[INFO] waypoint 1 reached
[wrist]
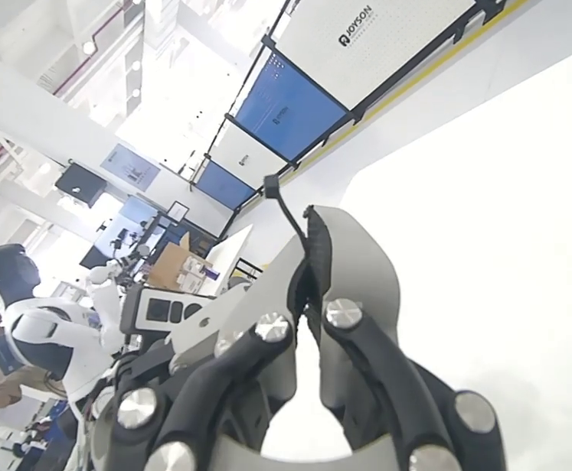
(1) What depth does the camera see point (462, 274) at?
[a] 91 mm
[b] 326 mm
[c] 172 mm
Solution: [b]
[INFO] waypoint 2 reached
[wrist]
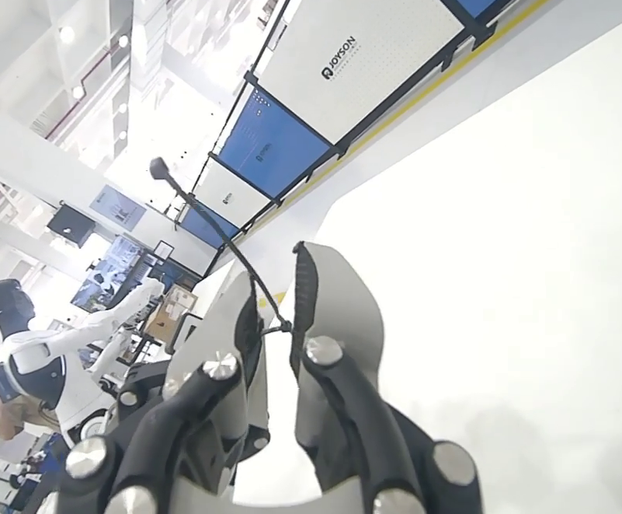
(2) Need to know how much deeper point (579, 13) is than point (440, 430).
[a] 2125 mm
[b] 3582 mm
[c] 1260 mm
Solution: [c]
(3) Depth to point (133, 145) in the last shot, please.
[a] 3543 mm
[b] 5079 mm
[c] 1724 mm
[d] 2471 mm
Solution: [b]
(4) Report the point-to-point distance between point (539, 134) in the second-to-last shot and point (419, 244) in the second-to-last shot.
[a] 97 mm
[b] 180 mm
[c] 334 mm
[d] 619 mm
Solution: [b]
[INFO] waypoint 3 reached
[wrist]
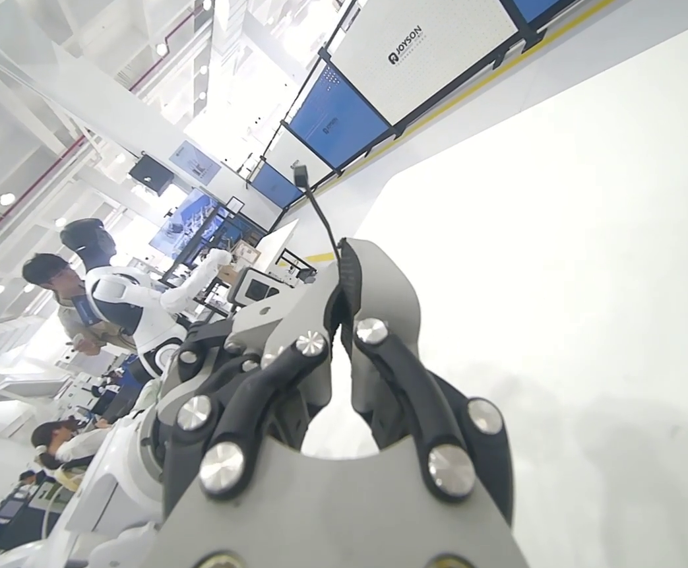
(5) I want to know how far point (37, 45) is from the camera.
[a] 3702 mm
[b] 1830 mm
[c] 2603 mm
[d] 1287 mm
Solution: [c]
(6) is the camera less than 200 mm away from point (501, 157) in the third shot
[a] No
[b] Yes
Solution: [a]
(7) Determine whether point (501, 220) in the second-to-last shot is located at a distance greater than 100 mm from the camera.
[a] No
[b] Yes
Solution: [b]
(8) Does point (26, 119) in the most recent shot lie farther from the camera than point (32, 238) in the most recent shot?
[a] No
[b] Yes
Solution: [a]
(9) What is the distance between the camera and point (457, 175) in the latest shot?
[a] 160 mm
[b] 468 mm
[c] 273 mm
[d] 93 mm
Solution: [b]
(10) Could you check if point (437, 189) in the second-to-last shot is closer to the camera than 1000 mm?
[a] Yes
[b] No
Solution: [a]
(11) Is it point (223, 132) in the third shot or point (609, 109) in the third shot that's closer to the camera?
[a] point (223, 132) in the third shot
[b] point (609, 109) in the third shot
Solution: [b]
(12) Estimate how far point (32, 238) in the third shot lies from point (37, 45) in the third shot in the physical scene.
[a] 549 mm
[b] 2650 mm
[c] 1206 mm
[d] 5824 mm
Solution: [b]
